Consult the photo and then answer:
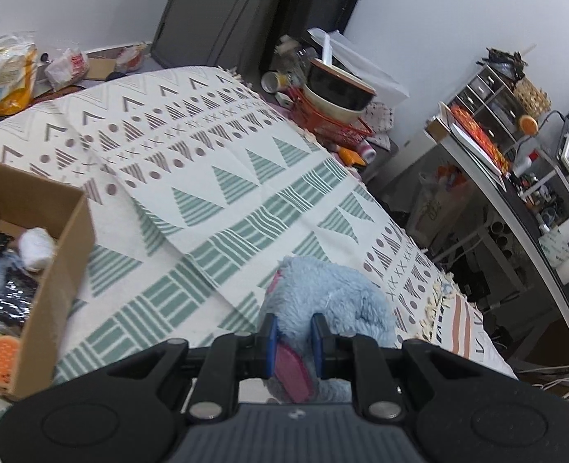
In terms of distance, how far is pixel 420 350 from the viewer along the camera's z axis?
0.272 feet

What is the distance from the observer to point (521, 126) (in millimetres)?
607

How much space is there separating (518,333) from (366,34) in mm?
1320

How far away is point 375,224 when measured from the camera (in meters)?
0.564

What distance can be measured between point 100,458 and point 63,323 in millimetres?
265

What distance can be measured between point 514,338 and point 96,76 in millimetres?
2178

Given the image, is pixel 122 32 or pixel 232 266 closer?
pixel 232 266

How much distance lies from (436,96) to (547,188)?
450 millimetres

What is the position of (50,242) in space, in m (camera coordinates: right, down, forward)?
(-0.251, 0.007, 0.258)

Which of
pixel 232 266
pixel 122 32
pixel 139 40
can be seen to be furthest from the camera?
pixel 139 40

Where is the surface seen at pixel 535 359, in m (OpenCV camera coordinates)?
(0.951, 0.472, 0.791)

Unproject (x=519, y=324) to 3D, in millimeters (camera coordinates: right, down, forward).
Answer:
(990, 378, 970)

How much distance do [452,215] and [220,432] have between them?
0.938 meters

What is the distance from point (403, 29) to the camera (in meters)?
0.785

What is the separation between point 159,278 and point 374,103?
3.063 feet

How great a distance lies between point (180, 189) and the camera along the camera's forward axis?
1.374ft

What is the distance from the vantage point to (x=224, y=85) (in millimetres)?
616

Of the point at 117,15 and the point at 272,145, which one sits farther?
the point at 117,15

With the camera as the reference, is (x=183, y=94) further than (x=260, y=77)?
No

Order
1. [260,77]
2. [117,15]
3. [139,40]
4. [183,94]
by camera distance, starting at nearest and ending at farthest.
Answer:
[183,94], [260,77], [117,15], [139,40]

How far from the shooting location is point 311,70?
1.986 ft

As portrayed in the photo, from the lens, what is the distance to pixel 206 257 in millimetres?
360

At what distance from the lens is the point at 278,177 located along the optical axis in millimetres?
521
